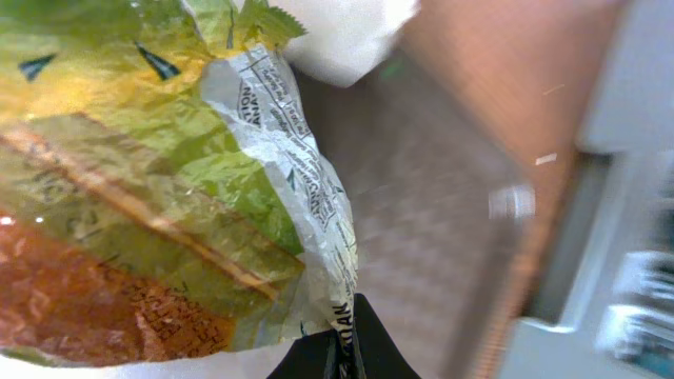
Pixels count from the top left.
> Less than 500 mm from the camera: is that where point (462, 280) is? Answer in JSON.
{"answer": true}
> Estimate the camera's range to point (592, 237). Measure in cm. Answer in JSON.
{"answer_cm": 25.8}
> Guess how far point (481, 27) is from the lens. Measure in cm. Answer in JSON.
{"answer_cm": 20.5}
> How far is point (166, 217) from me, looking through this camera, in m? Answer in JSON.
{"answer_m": 0.066}
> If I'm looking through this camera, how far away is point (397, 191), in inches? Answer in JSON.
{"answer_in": 7.3}
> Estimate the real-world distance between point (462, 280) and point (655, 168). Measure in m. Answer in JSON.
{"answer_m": 0.167}
